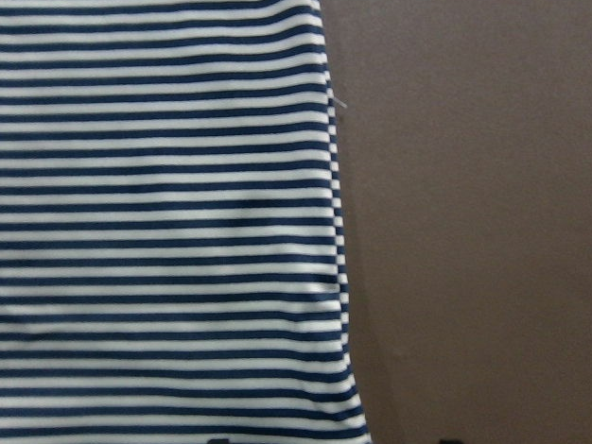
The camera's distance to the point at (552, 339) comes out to 6.1 in.
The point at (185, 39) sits 6.4 in from the camera.
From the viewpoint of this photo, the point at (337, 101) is 6.3 in away.
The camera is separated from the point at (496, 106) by 6.3 in.
